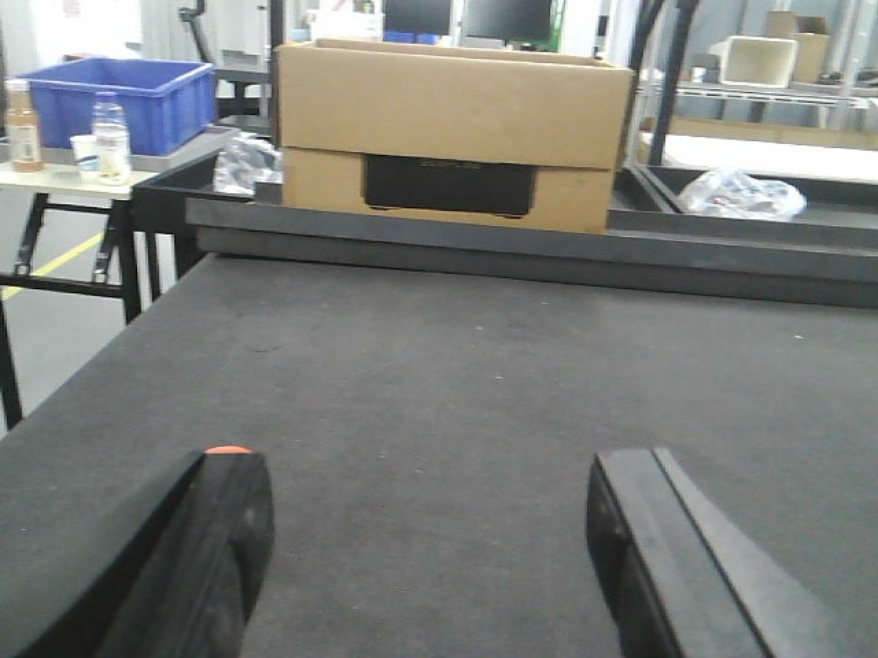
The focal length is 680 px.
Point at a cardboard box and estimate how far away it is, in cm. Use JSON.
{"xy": [516, 126], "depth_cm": 89.7}
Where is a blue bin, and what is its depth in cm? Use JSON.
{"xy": [166, 96], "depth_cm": 153.2}
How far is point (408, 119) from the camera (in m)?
0.896
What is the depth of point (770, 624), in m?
0.074
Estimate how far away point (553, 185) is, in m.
0.936
